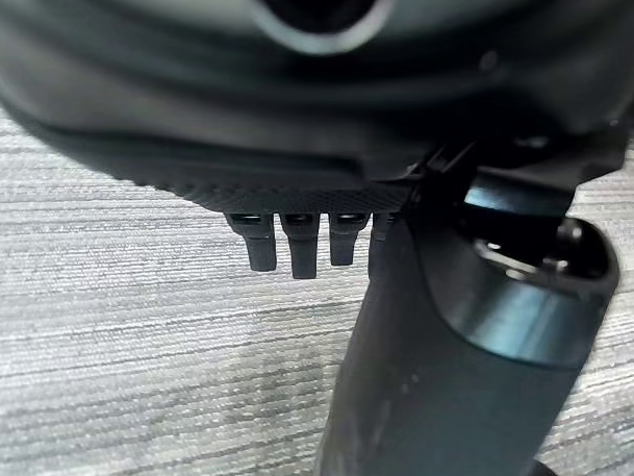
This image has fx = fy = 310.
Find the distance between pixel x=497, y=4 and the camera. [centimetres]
4.2 centimetres
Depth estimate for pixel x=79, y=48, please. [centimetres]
4.9 centimetres
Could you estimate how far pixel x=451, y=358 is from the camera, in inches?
2.0 inches
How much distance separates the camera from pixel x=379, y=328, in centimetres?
6.6 centimetres
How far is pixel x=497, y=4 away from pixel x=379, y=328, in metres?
0.056 metres
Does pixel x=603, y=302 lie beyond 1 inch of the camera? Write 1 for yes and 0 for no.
1
